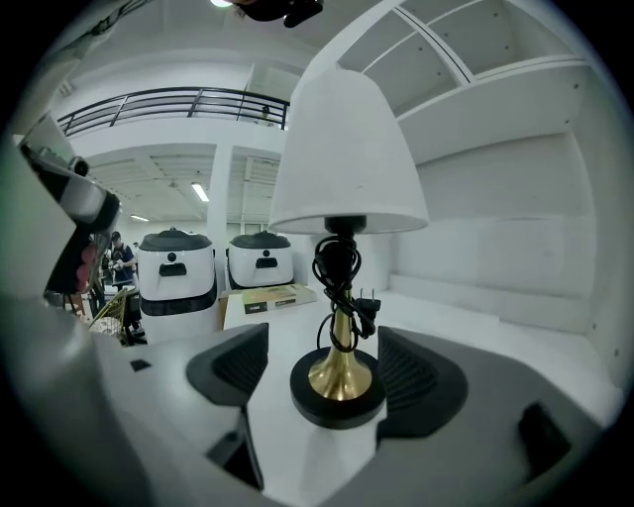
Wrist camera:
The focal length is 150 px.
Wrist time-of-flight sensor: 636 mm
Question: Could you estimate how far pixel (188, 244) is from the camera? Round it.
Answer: roughly 79 centimeters

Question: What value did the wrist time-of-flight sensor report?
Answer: The wrist time-of-flight sensor reported 636 mm.

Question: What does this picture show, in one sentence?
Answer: It shows a gripper's view of a white-shaded table lamp on a white surface inside a large indoor space.

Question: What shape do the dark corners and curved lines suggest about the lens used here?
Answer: A wide fisheye lens

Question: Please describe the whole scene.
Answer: A table lamp with a white shade stands on a white surface between the gripper's jaws, with its cord wrapped around it. White shelving rises on the right, and two white containers with dark tops sit behind on the left. Further back is a large room with an upper railing and ceiling lights.

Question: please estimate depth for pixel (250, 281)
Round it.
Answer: roughly 109 centimeters

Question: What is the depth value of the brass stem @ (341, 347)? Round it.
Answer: roughly 15 centimeters

